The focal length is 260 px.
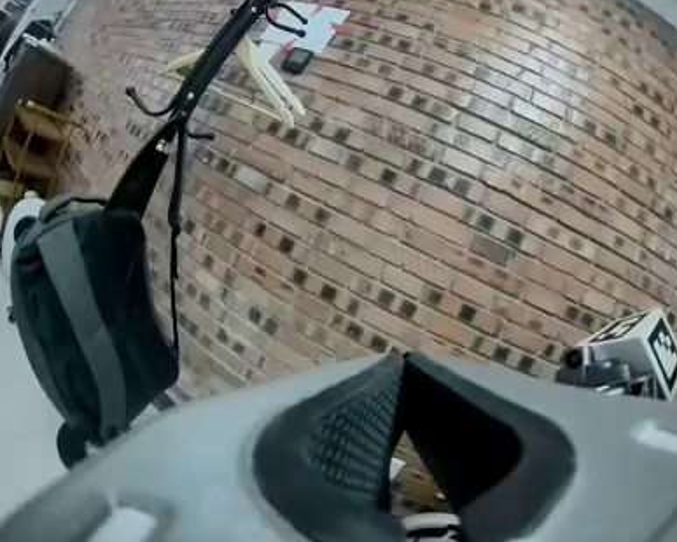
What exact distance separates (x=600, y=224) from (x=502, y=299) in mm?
367

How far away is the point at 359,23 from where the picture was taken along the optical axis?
0.67 metres

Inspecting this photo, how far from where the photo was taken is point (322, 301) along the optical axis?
2.444 ft

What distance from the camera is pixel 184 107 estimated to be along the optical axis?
0.48m

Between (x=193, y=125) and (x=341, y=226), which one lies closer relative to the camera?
(x=341, y=226)

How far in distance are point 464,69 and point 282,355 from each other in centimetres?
101.7

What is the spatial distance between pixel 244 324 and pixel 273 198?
39.1 cm

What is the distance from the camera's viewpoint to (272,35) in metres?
0.77

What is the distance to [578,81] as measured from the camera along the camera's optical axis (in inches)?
18.13

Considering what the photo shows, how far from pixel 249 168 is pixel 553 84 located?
0.99 m

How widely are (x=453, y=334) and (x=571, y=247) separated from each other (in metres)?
0.41

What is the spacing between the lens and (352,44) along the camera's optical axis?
0.68 meters

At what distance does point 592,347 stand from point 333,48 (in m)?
1.00

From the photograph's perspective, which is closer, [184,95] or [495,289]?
[184,95]

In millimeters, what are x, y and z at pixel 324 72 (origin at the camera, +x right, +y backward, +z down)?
(-74, -709, -621)

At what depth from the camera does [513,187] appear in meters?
0.57

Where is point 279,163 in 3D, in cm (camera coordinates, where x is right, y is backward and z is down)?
(-18.8, -76.5, -31.6)

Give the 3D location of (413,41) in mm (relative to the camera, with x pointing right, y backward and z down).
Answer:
(199, -617, -721)

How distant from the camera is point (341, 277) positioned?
2.373 feet

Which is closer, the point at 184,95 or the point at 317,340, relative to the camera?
the point at 184,95

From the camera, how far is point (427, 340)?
667 mm
